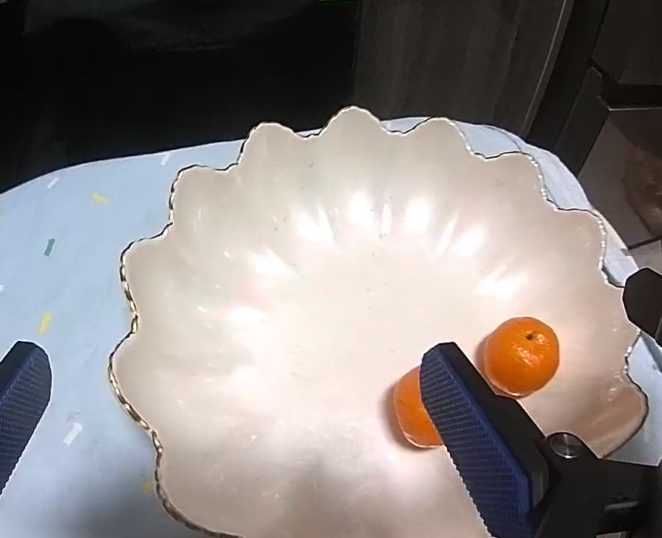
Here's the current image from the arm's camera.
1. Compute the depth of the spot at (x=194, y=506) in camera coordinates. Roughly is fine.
About 167 mm
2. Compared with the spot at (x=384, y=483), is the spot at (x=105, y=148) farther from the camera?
Yes
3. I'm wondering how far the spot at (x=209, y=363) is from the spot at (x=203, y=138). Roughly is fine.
About 402 mm
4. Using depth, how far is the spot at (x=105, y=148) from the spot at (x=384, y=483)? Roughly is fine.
About 513 mm
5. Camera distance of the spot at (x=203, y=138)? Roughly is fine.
About 573 mm
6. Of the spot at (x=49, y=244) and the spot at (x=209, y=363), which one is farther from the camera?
The spot at (x=49, y=244)
